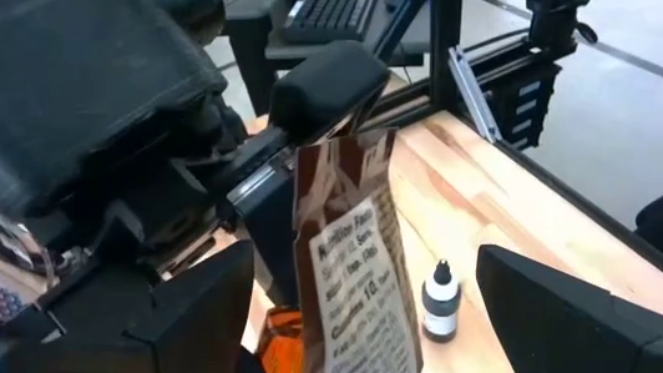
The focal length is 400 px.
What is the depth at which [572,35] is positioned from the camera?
69.5 cm

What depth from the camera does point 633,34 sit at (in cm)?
220.1

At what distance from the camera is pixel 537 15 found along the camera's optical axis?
680 millimetres

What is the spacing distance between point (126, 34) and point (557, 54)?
0.792 m

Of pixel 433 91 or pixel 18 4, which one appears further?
pixel 433 91

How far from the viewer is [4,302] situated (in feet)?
1.308

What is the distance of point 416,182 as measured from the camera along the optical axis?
0.562 m

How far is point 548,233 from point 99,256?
1.573ft

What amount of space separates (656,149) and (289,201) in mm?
2013

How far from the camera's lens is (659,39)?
2131 millimetres

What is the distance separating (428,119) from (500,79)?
0.149 metres

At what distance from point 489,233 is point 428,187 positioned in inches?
4.10

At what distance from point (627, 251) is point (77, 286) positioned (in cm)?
51.4

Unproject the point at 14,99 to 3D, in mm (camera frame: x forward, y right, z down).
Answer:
(66, -53, -14)

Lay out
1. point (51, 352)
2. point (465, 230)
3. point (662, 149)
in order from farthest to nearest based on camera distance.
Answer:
point (662, 149), point (465, 230), point (51, 352)

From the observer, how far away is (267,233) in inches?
4.96

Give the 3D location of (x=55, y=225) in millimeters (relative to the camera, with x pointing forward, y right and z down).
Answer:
(108, -75, 10)

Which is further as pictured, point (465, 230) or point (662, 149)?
point (662, 149)

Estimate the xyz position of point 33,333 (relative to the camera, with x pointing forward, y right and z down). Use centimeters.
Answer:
(11.2, -8.4, 4.1)

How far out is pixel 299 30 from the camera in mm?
750

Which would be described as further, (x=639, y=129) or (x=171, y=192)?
(x=639, y=129)

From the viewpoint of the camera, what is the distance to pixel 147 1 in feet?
0.272

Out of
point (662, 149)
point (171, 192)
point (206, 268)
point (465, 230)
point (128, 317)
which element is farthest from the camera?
point (662, 149)
